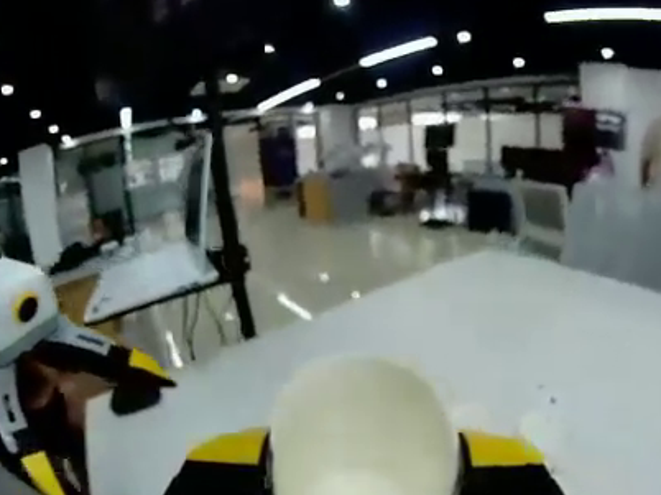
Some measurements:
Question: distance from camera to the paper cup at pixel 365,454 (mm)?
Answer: 92 mm

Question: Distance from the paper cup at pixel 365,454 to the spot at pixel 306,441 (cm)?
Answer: 1.9 cm

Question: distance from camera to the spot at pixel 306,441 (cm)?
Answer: 9.5 cm

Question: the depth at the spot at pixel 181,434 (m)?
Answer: 0.410 m

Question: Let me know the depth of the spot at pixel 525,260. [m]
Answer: 0.971 m

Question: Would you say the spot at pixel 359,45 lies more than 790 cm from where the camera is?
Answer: No

